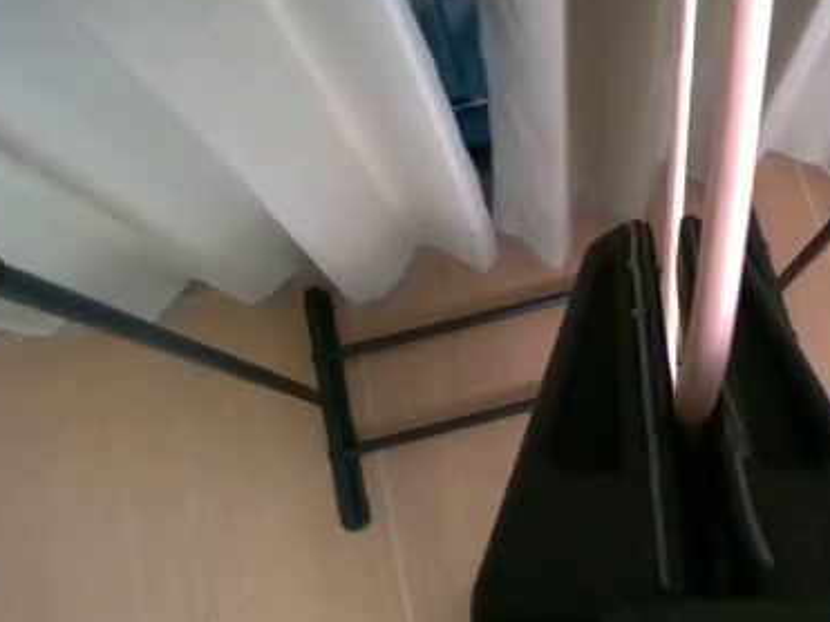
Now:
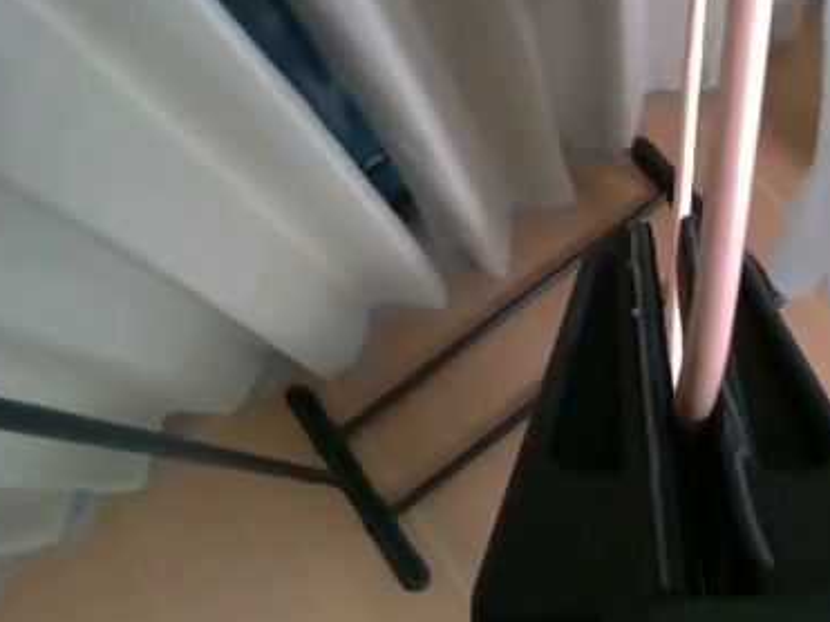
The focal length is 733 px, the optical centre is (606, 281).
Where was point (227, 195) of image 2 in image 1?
[320, 111]
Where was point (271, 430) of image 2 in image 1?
[281, 332]
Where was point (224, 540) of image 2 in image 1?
[198, 407]
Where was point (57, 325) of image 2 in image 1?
[113, 173]
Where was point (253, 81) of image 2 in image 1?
[387, 29]
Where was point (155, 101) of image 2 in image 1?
[284, 7]
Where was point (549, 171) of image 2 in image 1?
[640, 188]
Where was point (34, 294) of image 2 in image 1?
[102, 140]
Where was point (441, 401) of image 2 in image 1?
[448, 362]
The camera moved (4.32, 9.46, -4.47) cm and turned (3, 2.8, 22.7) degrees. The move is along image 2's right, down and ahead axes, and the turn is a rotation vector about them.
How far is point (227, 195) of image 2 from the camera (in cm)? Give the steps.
Same point in image 1: (320, 111)
Lens distortion: small
Corrected for the turn = (320, 111) rotated by (-3, -2.8, -22.7) degrees = (244, 279)
Shift in y = 279 - 195 = 84 px
Pixels from centre = 279 - 281 = -2 px
Depth = (focal length * move down - pixels from centre * move ahead) / shift = (733 * 9.46 - (-2) * (-4.47)) / 84 = (6934.18 - 8.94) / 84 = 6925.24 / 84 = 82.4 cm
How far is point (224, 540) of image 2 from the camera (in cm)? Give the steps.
Same point in image 1: (198, 407)
Lens distortion: small
Corrected for the turn = (198, 407) rotated by (-3, -2.8, -22.7) degrees = (236, 612)
Shift in y = 612 - 540 = 72 px
Pixels from centre = 612 - 281 = 331 px
Depth = (focal length * move down - pixels from centre * move ahead) / shift = (733 * 9.46 - 331 * (-4.47)) / 72 = (6934.18 - (-1479.57)) / 72 = 8413.75 / 72 = 116.9 cm
